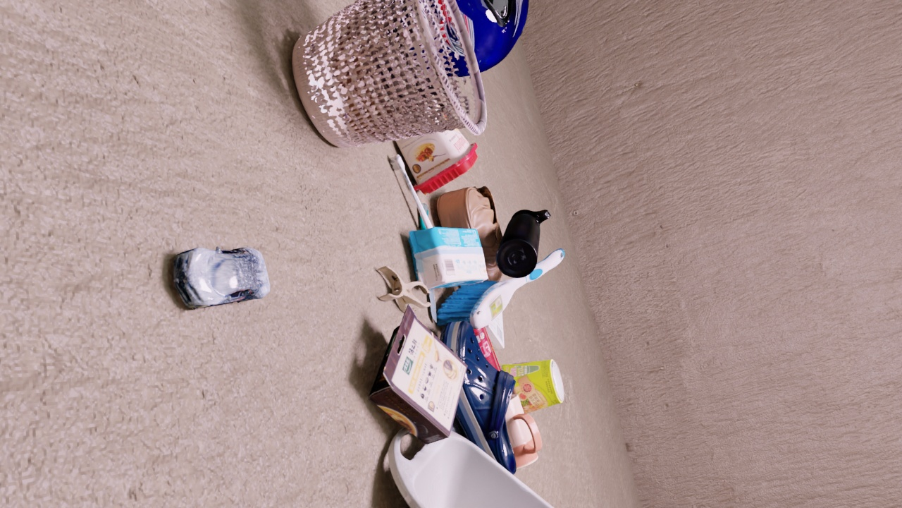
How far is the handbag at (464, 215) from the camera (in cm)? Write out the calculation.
Endpoints: (467, 187), (491, 280)
True span ≈ 17.9 cm
Apparent span = √((491 − 467)² + (280 − 187)²) = 96 px
Focal length ≈ 650 px
Distance = focal length × true span / apparent span = 650 × 17.9 / 96 = 121.2 cm
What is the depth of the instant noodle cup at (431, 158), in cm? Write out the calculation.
Endpoints: (409, 175), (476, 144)
True span ≈ 12.4 cm
Apparent span = √((476 − 409)² + (175 − 144)²) = 74 px
Distance = focal length × true span / apparent span = 650 × 12.4 / 74 = 108.9 cm
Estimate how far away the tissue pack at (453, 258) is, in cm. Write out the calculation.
Endpoints: (414, 262), (483, 251)
True span ≈ 11.0 cm
Apparent span = √((483 − 414)² + (262 − 251)²) = 70 px
Distance = focal length × true span / apparent span = 650 × 11.0 / 70 = 102.1 cm
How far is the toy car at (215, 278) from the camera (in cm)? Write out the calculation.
Endpoints: (173, 281), (266, 266)
True span ≈ 7.9 cm
Apparent span = √((266 − 173)² + (281 − 266)²) = 94 px
Distance = focal length × true span / apparent span = 650 × 7.9 / 94 = 54.6 cm
